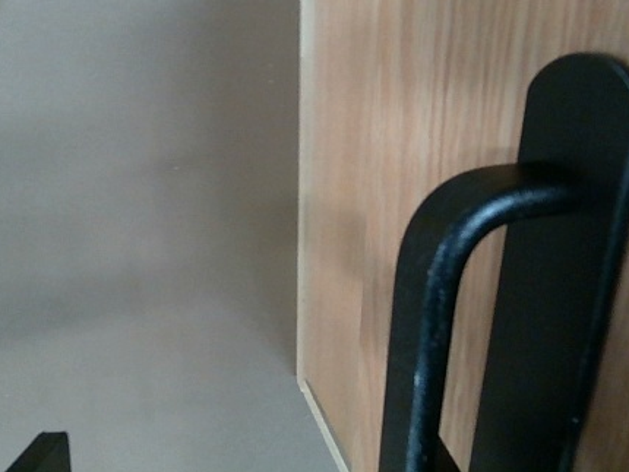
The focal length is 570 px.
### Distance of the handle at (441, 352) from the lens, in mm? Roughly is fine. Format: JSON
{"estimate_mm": 120}

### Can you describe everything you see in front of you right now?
A black handle on a long, rounded backplate is mounted on a light wood-grain panel on the right. To the left is a plain grey surface with soft shadows on it. A small dark piece, probably part of my gripper, pokes in at the bottom left corner.

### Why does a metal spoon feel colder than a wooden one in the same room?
Metal conducts heat away from your hand faster than wood does.

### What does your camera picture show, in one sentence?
It shows a close-up of a black handle fixed to a light wood-grain panel, with a plain grey surface beside it.

